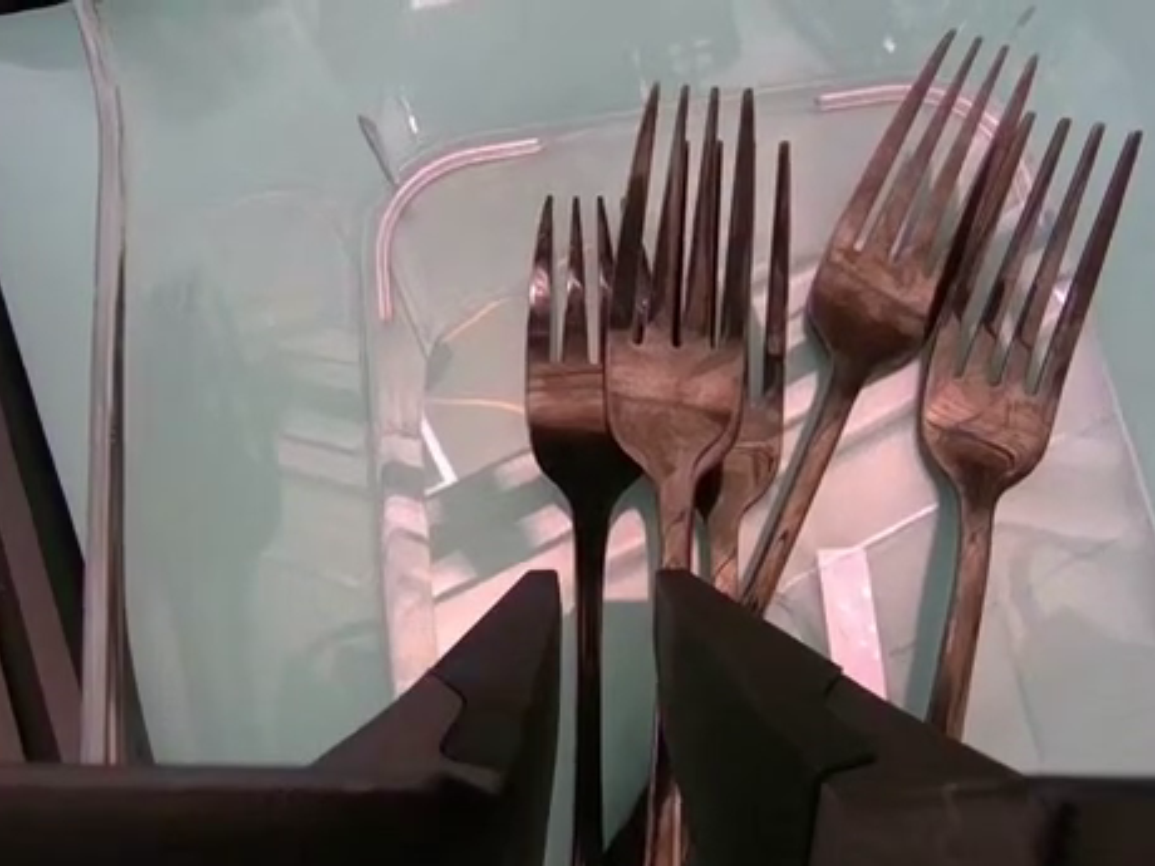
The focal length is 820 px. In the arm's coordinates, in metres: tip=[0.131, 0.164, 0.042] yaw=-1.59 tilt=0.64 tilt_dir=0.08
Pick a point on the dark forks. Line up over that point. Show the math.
Dark forks: at (671, 377)
Where the gripper would land: (600, 632)
Gap right in the picture ≈ 0.015 m
Gap up in the picture ≈ 0.046 m
Picture right, in the arm's axes = (cos(yaw), sin(yaw)) = (cos(-1.59), sin(-1.59)) = (-0.019, -1.000)
Picture up, in the arm's axes = (-sin(yaw), cos(yaw)) = (1.000, -0.019)
Move = gap right × picture right + gap up × picture up = 0.015 × (-0.019, -1.000) + 0.046 × (1.000, -0.019) = (0.046, -0.016) m
Target = tip + move = (0.131, 0.164) + (0.046, -0.016) = (0.177, 0.148) m
Length of the move = √(0.046² + (-0.016)²) = 0.049 m
Lined up before moving (within 0.02 m)? 0.049 ≥ 0.02, so no
